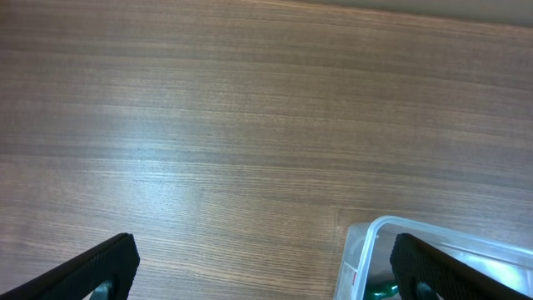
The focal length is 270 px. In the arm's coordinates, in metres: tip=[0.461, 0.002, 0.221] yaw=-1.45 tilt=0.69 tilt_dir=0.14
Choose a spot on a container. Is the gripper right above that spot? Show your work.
Container: pixel (502, 261)
Spot straight below the gripper: (268, 224)
Gap right in the image ≈ 0.273 m
Gap up in the image ≈ -0.040 m
Image right, in the arm's axes = (cos(yaw), sin(yaw)) = (cos(-1.45), sin(-1.45)) = (0.121, -0.993)
Image up, in the arm's axes = (-sin(yaw), cos(yaw)) = (0.993, 0.121)
Move = gap right × image right + gap up × image up = 0.273 × (0.121, -0.993) + (-0.040) × (0.993, 0.121) = (-0.007, -0.276) m
Goal = tip + move = (0.461, 0.002) + (-0.007, -0.276) = (0.454, -0.274) m
Length of the move = √((-0.007)² + (-0.276)²) = 0.276 m
Lined up (within 0.02 m)? 0.276 ≥ 0.02, so no
